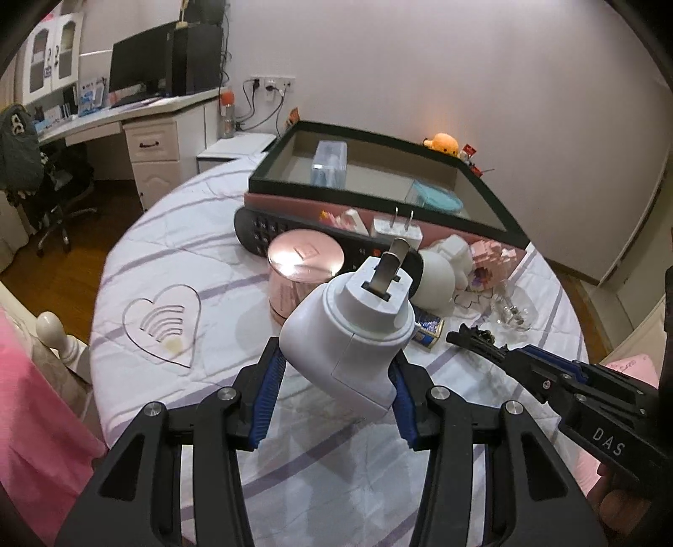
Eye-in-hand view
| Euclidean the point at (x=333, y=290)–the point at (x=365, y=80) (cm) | 139.1 |
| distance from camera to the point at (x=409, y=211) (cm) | 20.0 |
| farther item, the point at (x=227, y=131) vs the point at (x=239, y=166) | point at (x=227, y=131) |
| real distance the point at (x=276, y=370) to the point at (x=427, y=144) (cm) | 135.3 |
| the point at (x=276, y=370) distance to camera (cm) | 10.0 |
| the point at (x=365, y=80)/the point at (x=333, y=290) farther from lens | point at (x=365, y=80) |
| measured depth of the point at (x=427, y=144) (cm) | 112.6 |
